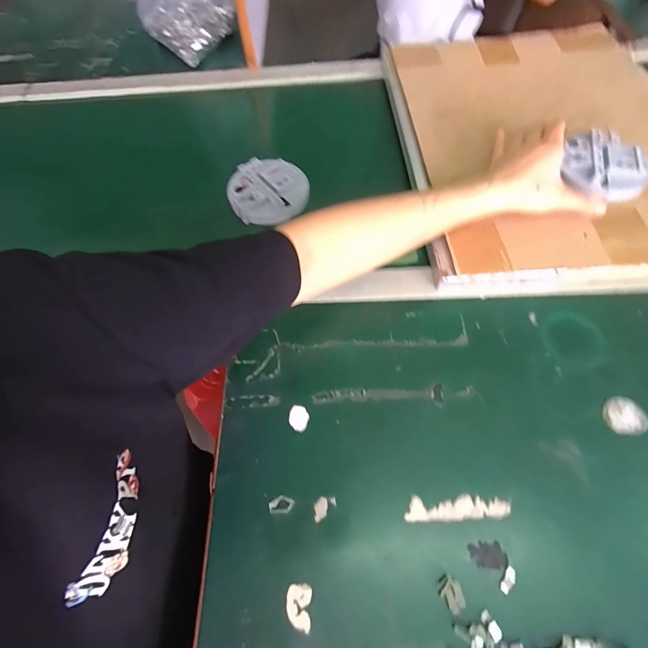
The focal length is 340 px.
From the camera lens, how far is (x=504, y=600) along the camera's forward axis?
250 mm

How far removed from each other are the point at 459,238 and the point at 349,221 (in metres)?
0.16

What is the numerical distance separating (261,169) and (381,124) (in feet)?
0.97

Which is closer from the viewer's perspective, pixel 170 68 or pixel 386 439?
pixel 386 439

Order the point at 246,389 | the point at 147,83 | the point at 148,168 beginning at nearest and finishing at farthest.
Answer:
1. the point at 246,389
2. the point at 147,83
3. the point at 148,168

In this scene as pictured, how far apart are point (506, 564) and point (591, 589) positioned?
5.6 centimetres

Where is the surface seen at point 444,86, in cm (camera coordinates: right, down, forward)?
(16.7, -33.1, 47.8)

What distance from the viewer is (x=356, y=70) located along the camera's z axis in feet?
1.86

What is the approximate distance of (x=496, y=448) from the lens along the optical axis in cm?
29.8

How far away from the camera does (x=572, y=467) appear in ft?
0.96

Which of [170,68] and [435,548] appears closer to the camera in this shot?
[435,548]

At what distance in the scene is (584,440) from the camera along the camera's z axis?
30.1cm

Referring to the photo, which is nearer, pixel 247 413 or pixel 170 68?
pixel 247 413

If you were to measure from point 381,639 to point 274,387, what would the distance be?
0.663 feet

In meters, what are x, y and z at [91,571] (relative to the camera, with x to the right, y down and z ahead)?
(-0.132, 0.140, 0.191)

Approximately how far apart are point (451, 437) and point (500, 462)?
0.04 m

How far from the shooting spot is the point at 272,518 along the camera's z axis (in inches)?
10.90

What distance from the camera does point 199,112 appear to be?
0.62m

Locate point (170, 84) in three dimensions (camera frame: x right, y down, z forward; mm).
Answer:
(-261, -407, 570)

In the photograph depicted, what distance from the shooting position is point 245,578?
25.9cm

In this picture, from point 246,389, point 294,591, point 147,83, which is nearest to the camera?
point 294,591

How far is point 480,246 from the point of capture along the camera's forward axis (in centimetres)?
39.1

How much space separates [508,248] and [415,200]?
14.7 centimetres
